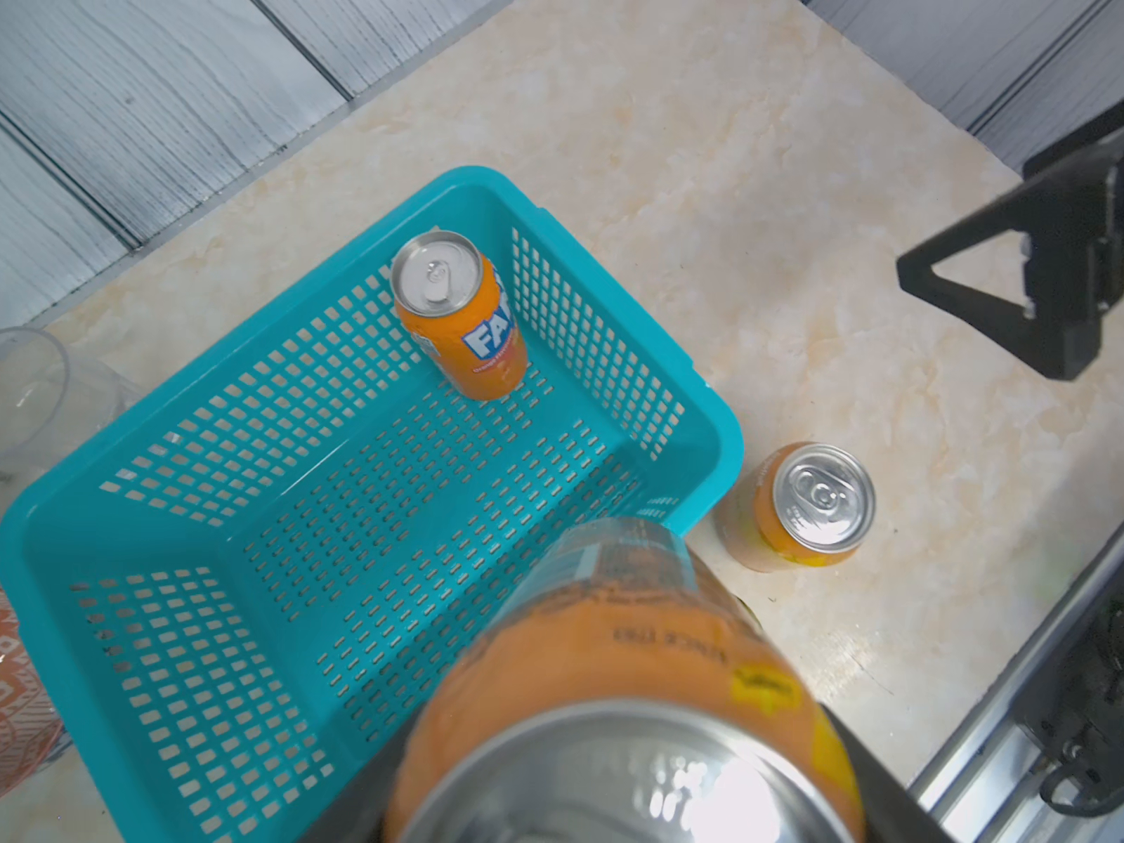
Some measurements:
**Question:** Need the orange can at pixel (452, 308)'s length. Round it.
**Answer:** 0.11 m

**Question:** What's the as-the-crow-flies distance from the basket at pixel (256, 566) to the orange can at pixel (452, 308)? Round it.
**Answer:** 0.25 m

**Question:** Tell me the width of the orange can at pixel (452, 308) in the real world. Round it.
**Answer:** 0.06 m

